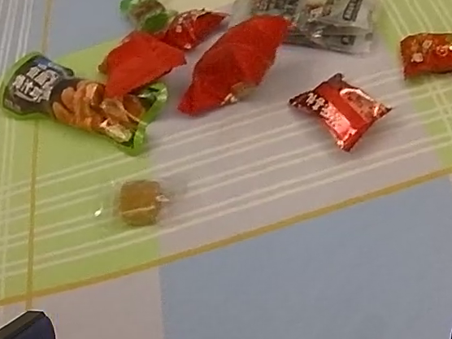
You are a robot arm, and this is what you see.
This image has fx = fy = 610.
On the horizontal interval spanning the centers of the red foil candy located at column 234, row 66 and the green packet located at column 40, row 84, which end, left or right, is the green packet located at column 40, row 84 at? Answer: Left
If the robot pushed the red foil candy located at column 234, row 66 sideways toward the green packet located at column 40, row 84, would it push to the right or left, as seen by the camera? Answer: Left
